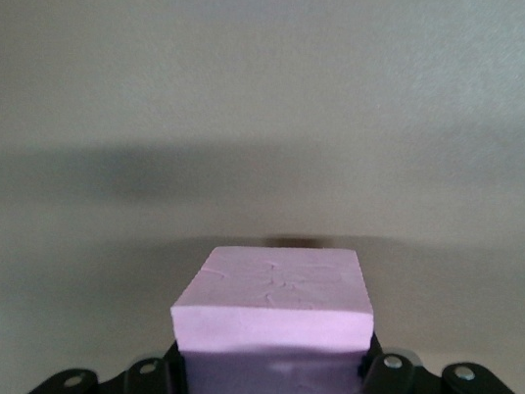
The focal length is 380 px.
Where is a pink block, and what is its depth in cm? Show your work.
Location: (274, 321)
Opposite edges: (175, 333), (371, 333)
Span in pixels = 371 - 175 = 196 px
Actual span ≈ 6.1 cm
Depth = focal length * actual span / span in pixels = 380 * 6.1 / 196 = 11.8 cm
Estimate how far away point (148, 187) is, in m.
0.206
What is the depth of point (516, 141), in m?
0.186
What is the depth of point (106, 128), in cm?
20.2
